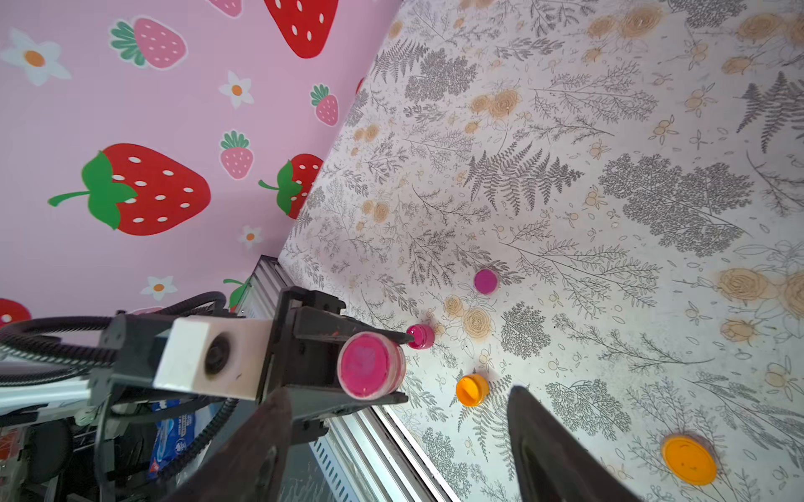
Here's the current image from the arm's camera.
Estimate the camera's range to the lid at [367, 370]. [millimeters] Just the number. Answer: 150
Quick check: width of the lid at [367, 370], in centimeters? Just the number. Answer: 2.7
